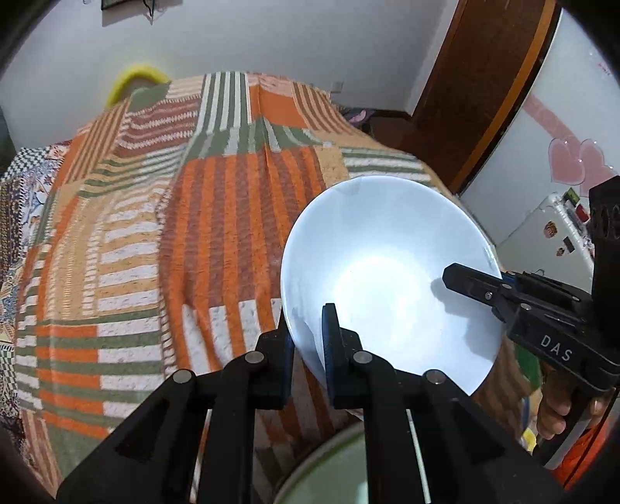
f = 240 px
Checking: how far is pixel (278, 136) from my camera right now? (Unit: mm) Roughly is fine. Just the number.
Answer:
312
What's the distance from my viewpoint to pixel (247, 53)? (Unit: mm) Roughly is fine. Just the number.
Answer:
921
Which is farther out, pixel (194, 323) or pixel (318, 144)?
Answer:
pixel (318, 144)
